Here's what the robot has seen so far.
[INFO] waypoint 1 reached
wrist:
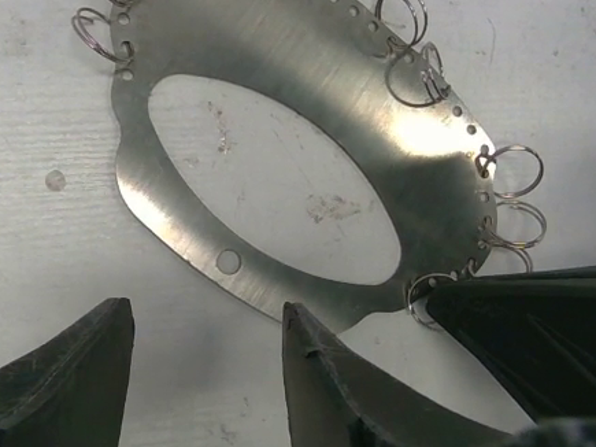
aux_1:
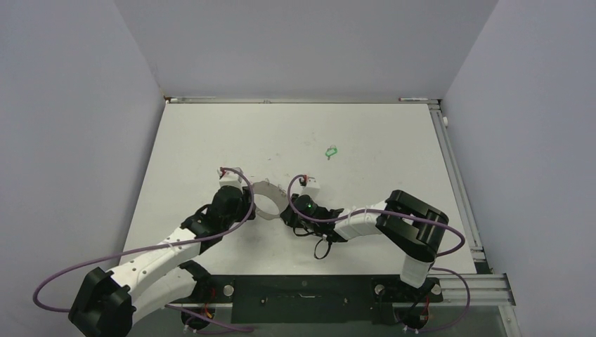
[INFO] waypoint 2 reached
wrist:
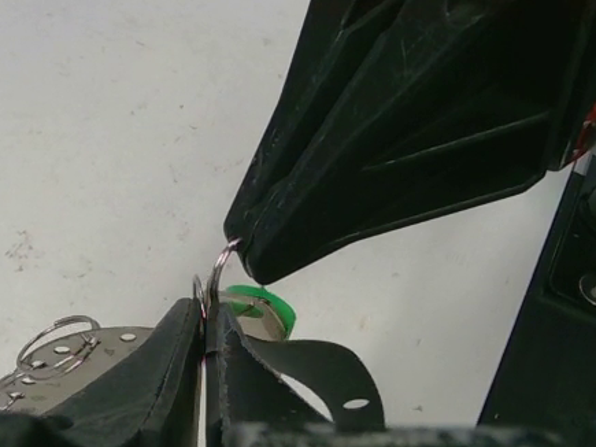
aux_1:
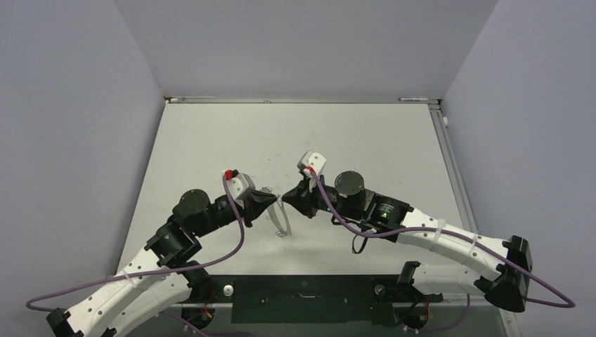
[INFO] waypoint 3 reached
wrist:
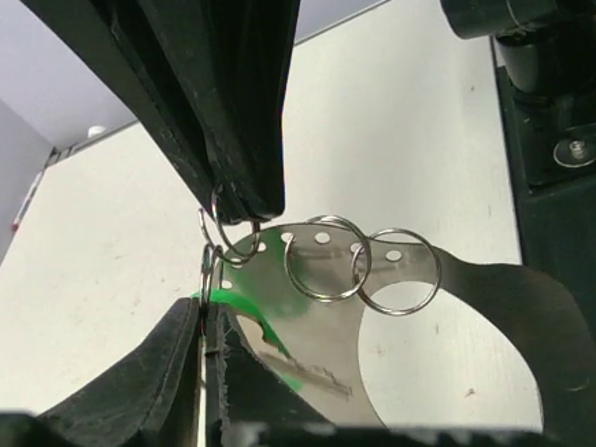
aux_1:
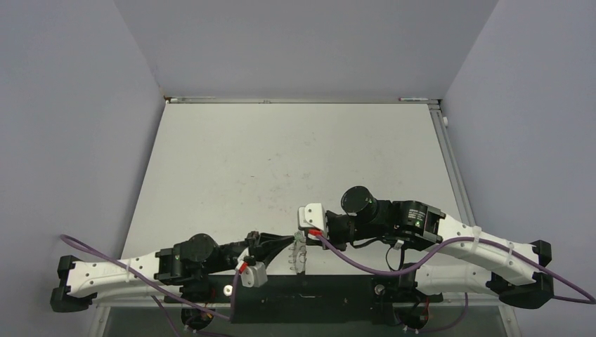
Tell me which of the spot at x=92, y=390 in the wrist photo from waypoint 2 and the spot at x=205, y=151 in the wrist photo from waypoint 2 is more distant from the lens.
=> The spot at x=205, y=151 in the wrist photo from waypoint 2 is the farther one.
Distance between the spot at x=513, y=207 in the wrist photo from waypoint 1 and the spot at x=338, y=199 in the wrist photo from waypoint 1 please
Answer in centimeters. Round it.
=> ~8 cm
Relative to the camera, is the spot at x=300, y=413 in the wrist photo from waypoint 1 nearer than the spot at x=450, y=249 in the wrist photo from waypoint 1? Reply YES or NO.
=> YES
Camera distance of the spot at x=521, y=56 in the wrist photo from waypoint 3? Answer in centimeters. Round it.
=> Its depth is about 43 cm.
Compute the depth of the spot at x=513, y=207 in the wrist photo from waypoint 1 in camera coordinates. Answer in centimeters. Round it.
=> I'd say 26 cm.
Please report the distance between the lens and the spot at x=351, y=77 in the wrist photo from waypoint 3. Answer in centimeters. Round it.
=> 63 cm, roughly.
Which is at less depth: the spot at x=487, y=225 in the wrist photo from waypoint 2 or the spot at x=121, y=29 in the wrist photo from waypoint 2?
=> The spot at x=487, y=225 in the wrist photo from waypoint 2 sits closer.
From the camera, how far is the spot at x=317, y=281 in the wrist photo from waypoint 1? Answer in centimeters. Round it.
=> I'd say 23 cm.
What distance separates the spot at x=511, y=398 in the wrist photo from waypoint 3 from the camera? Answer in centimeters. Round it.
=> Roughly 35 cm from the viewpoint.
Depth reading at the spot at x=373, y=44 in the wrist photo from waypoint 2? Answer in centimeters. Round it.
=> Somewhere near 14 cm.
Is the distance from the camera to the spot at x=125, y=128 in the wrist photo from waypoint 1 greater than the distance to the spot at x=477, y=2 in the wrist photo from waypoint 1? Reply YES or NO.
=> NO
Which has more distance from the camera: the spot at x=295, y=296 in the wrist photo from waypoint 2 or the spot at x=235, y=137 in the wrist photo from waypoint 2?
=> It's the spot at x=235, y=137 in the wrist photo from waypoint 2.
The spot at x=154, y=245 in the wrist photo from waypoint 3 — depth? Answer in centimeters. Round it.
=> The spot at x=154, y=245 in the wrist photo from waypoint 3 sits about 64 cm away.
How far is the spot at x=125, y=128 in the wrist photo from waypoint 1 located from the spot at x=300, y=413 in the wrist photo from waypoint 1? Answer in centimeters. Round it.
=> Approximately 13 cm.
